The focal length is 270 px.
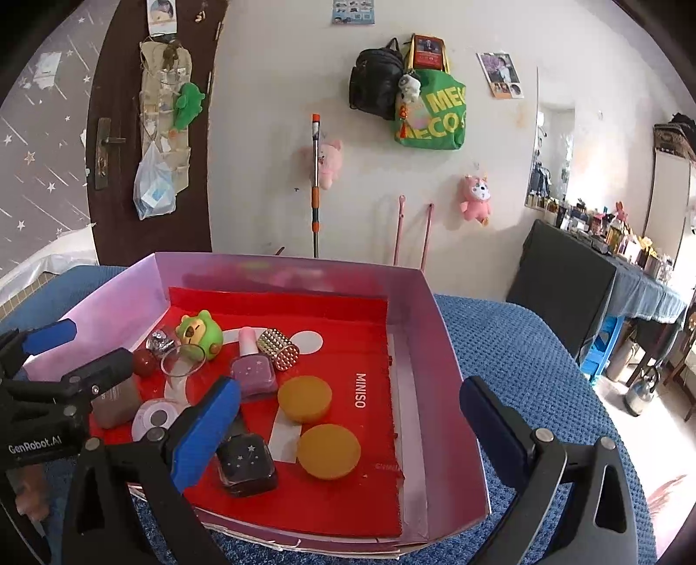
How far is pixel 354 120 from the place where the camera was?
1047 mm

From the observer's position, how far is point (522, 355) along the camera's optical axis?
0.821ft

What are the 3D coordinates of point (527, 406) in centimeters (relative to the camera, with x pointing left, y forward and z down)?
(-16.0, 18.7, 9.4)

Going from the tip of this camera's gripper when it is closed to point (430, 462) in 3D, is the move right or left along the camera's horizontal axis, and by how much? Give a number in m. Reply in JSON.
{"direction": "right", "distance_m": 0.051}

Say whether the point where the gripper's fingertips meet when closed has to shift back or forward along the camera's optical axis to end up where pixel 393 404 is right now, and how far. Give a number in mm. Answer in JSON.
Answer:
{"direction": "forward", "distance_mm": 61}

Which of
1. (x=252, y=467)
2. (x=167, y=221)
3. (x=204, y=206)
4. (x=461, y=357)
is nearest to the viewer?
(x=252, y=467)

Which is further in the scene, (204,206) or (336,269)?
(204,206)

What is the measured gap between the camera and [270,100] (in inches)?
39.64

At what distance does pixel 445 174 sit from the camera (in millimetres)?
1138

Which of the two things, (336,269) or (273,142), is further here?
(273,142)

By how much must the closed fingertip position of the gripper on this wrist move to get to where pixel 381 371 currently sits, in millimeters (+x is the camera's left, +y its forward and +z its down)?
(-26, 89, 22)

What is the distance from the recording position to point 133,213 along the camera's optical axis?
29.26 inches

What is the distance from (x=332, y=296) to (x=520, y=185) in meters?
1.40

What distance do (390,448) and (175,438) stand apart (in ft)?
0.45

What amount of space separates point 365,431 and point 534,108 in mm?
1650

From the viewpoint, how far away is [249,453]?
128 mm

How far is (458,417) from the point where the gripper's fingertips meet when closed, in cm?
6.0

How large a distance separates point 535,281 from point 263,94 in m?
1.69

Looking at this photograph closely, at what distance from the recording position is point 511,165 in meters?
1.07

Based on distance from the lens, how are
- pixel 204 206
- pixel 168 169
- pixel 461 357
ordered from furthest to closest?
pixel 204 206
pixel 168 169
pixel 461 357

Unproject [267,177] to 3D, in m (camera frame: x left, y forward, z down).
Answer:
(0.414, 1.220, -0.632)

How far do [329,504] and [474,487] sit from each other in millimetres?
85

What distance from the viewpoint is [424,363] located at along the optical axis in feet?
0.65

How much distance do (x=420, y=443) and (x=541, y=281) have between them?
52.37 inches

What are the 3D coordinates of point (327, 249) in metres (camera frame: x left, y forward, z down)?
(0.110, 1.385, -0.272)

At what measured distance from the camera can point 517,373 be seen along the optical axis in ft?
0.74
